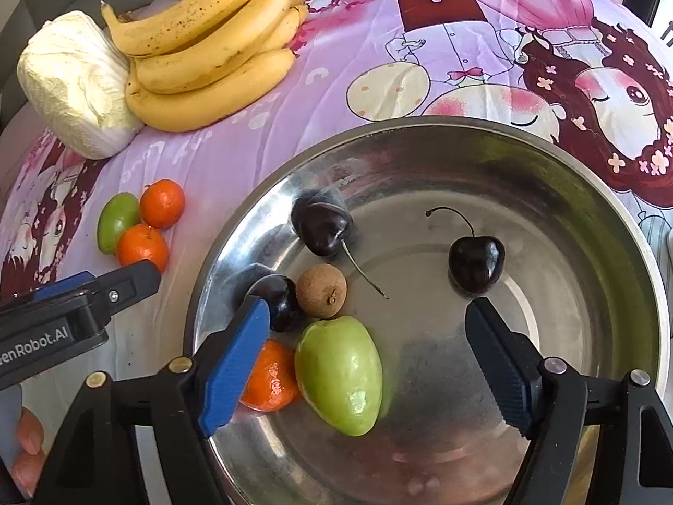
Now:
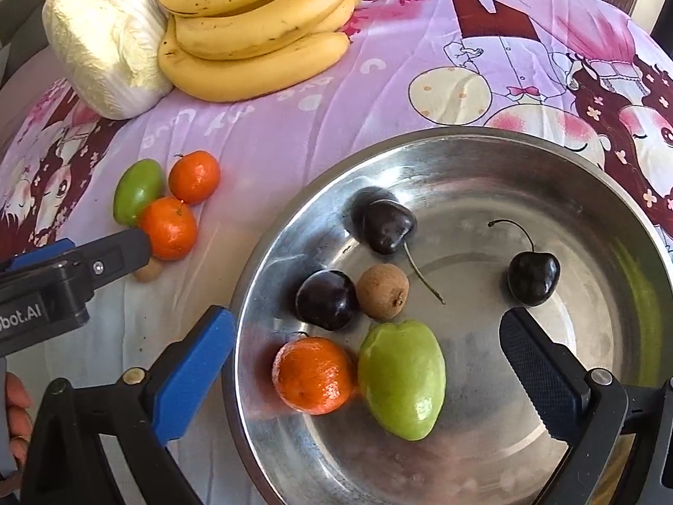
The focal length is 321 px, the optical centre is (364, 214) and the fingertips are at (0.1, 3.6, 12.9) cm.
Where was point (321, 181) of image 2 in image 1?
[258, 191]
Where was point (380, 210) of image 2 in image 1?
[314, 213]
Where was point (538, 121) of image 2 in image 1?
[480, 101]
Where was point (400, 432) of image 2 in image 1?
[340, 427]
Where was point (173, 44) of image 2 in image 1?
[136, 84]
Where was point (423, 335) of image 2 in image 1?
[351, 329]
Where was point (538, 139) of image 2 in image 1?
[474, 119]
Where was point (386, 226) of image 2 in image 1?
[320, 228]
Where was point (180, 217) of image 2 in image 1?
[150, 241]
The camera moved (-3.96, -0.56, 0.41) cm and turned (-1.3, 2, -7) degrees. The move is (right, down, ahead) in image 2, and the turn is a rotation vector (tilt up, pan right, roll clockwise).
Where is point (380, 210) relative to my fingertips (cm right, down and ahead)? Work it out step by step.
Match in image 1: (314, 213)
Lens distortion: small
Without the rotation = (314, 213) rotated by (1.3, -2, 7) degrees = (303, 199)
Shift in x = 303 - 380 = -77 px
Pixels from centre = 303 - 364 = -61 px
Depth = (focal length * move right - pixels from centre * move ahead) / shift = (321 * (-3.96) - (-61) * 0.41) / (-77) = (-1271.16 - (-25.01)) / (-77) = -1246.15 / (-77) = 16.2 cm
Right of the camera = (x - centre x) * depth / focal length = (380 - 364) * 16.2 / 321 = 0.8 cm
Down from the camera = (y - centre y) * depth / focal length = (210 - 214) * 16.2 / 321 = -0.2 cm
Offset = (right, down, depth) - fingertips = (0.8, -0.2, 16.2) - (0.1, 3.6, 12.9) = (0.7, -3.8, 3.3) cm
Is that point where the fingertips would close? no
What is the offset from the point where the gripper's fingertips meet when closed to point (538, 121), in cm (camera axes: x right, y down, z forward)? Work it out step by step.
Match in image 1: (480, 101)
Lens distortion: too large to triangulate
Depth ~ 18.7 cm
Right of the camera ~ 11.7 cm
Down from the camera ~ -6.3 cm
Offset = (right, down, depth) - fingertips = (11.7, -6.3, 18.7) - (0.1, 3.6, 12.9) = (11.6, -9.9, 5.8) cm
Is that point where the fingertips would close? no
